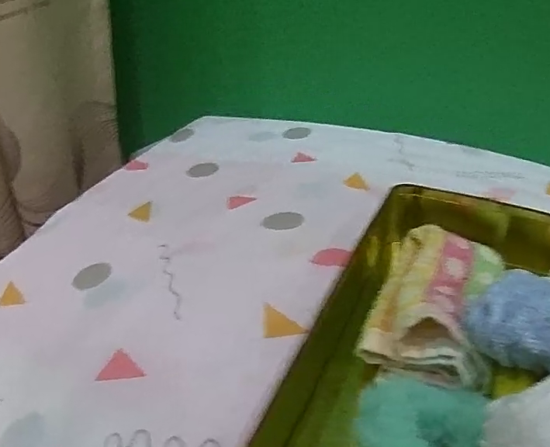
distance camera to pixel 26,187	480 mm
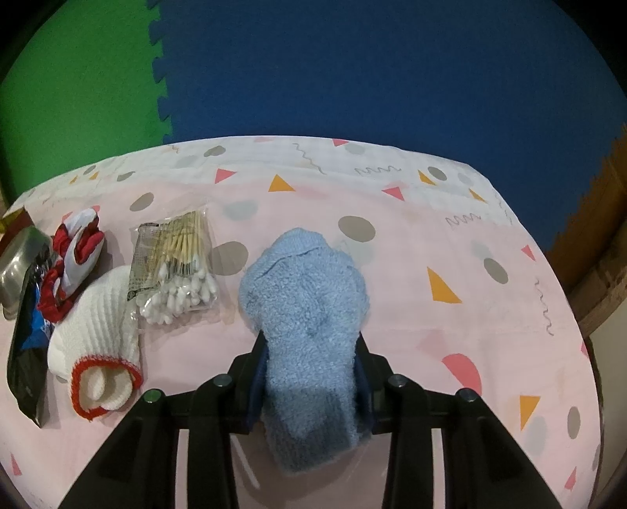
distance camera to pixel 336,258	119 mm
